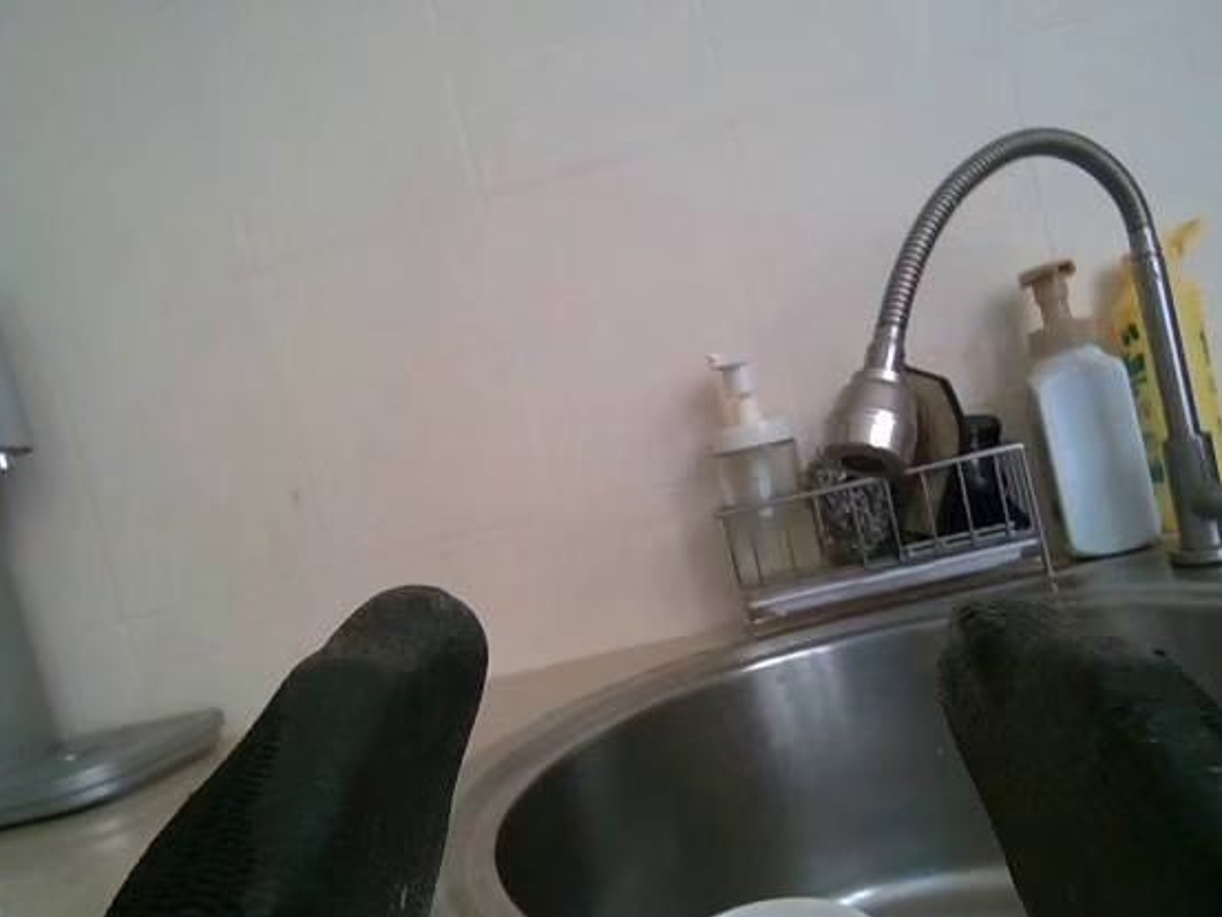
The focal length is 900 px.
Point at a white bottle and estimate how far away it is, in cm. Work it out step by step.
Pixel: (1081, 398)
Endpoints: (1047, 263), (1119, 550)
Size in pixels = sqrt((1119 - 1047)^2 + (550 - 263)^2) = 296 px
Actual size ≈ 18.7 cm
Distance from the camera = focal length * actual size / size in pixels = 900 * 18.7 / 296 = 56.9 cm
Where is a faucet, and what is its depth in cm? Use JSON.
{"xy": [876, 409], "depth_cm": 41.2}
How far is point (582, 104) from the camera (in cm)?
64.1
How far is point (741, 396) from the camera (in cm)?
60.5
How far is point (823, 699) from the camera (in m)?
0.545
